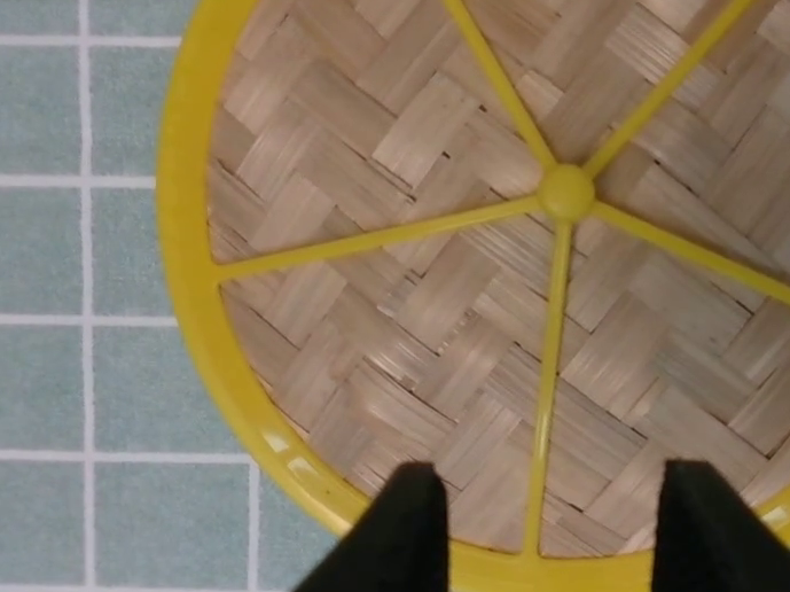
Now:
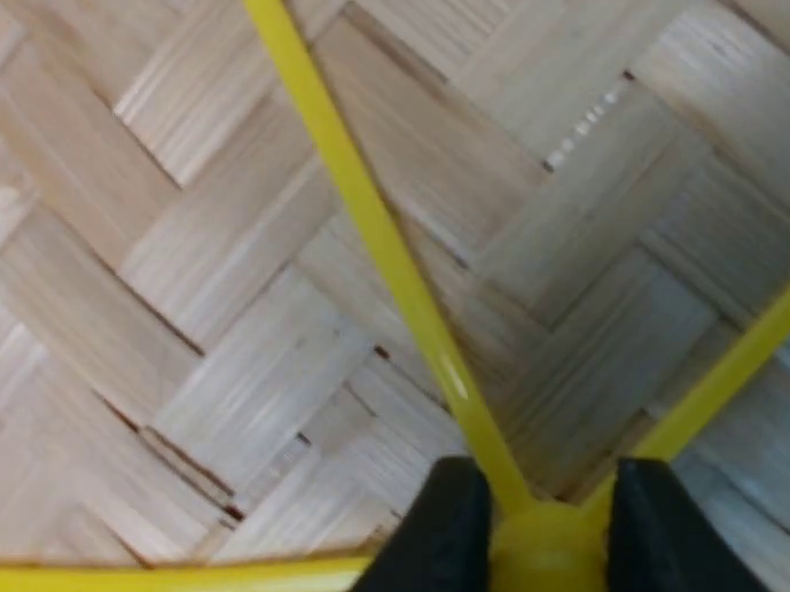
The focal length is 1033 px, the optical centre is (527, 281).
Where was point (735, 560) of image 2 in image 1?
on the gripper
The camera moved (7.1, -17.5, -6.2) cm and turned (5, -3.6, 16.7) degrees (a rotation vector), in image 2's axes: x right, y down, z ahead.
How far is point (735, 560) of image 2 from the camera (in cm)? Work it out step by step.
In image 1: it moves with the camera, so can't triangulate
Depth ≈ 9.2 cm
